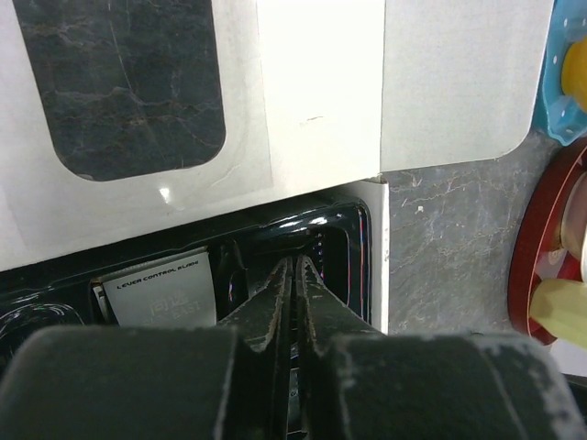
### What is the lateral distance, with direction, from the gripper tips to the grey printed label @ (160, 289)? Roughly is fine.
left by 2 in

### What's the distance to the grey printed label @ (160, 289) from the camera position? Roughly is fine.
5 in

